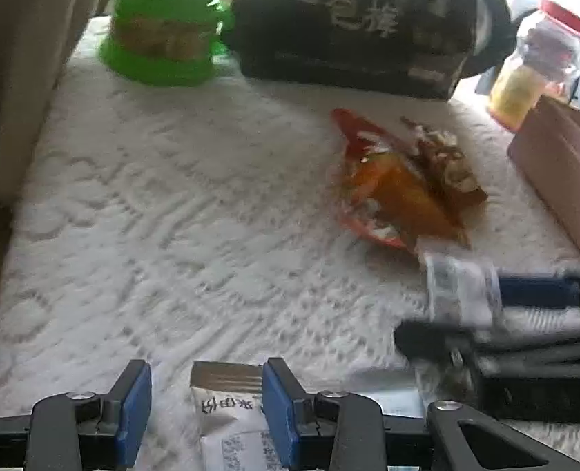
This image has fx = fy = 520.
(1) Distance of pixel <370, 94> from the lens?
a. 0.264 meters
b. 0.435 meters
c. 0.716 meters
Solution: b. 0.435 meters
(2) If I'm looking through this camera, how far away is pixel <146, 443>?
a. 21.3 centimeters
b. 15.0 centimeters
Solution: b. 15.0 centimeters
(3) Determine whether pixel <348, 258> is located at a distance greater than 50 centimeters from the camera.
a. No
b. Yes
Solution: a. No
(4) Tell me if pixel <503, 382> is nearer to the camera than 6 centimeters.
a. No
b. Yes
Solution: a. No
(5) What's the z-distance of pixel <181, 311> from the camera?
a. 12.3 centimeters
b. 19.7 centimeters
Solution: b. 19.7 centimeters
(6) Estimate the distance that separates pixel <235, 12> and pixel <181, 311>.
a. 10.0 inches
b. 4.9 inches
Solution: a. 10.0 inches
